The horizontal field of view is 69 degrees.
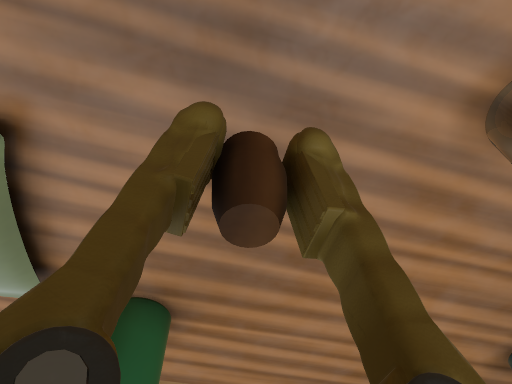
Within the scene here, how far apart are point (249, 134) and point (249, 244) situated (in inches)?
1.57

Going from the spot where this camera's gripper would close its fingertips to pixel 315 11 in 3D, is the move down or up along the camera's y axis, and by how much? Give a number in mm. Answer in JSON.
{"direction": "up", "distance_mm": 101}

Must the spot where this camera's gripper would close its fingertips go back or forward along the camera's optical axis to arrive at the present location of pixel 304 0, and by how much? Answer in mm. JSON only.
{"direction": "forward", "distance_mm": 98}

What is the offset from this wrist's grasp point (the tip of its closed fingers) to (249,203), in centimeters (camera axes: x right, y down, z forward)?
(0.0, 1.8, -3.1)

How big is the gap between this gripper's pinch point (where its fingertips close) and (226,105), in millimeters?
152

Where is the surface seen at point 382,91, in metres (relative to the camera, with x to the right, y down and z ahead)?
(0.093, -0.074, 0.271)

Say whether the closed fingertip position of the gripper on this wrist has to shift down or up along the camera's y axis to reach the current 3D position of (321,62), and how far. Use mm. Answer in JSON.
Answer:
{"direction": "up", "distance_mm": 75}

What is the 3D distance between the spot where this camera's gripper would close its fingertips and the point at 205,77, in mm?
149

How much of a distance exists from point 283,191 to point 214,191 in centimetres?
2.1

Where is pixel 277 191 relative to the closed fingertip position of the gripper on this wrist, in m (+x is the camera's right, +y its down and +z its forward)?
(0.008, 0.015, -0.024)

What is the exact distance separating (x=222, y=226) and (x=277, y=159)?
0.03 metres

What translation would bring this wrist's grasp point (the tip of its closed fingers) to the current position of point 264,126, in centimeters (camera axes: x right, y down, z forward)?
(0.8, -3.6, 15.3)

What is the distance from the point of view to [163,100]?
0.27 meters

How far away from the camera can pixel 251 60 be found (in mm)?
256

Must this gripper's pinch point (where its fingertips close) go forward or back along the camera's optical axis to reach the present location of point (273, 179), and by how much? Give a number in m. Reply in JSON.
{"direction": "back", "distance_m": 0.023}

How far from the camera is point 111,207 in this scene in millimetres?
84

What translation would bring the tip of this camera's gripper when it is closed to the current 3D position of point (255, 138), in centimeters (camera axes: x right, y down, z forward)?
(0.1, -0.4, -0.6)

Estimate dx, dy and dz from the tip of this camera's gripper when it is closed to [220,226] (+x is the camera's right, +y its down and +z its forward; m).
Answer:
(-0.009, 0.025, -0.026)

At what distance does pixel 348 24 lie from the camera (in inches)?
9.54

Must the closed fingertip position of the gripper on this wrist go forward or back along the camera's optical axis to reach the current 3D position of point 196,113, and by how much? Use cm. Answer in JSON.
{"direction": "back", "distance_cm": 1.9}
